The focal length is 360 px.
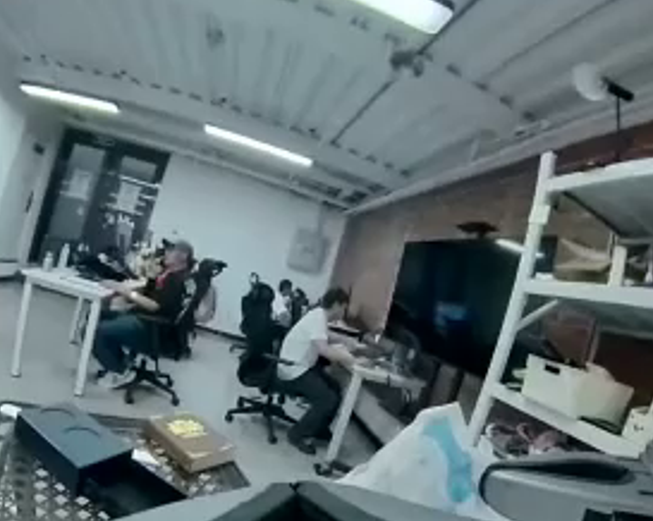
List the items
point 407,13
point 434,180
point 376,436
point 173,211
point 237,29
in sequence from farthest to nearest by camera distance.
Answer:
point 173,211, point 434,180, point 376,436, point 237,29, point 407,13

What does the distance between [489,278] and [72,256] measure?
9.827ft

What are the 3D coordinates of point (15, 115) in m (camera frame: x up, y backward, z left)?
(1.906, -3.408, 3.716)

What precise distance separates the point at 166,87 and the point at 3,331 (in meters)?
3.023

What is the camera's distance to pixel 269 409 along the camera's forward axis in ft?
8.625

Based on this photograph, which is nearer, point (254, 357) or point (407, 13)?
point (407, 13)

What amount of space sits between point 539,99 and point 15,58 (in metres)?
5.168

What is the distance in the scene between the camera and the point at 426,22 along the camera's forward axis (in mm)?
1543

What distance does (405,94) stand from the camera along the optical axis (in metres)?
2.901

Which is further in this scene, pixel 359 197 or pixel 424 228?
pixel 359 197

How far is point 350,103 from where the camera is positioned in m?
3.294

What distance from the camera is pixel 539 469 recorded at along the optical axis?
0.191 meters

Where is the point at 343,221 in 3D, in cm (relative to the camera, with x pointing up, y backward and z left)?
(61.1, -558.8, -26.0)

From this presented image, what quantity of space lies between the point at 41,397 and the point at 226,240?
357.2cm

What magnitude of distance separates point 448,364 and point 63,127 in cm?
603.1

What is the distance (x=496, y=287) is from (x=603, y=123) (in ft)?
3.892

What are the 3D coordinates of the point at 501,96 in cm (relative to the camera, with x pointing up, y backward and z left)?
(121.5, -248.5, -128.4)

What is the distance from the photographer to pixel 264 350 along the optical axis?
2.705 m

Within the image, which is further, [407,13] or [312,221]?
[312,221]

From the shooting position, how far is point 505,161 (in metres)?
2.574

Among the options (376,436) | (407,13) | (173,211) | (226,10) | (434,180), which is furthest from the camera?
(173,211)

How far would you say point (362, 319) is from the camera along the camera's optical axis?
4.139m

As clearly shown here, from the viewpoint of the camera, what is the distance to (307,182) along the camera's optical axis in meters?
5.326
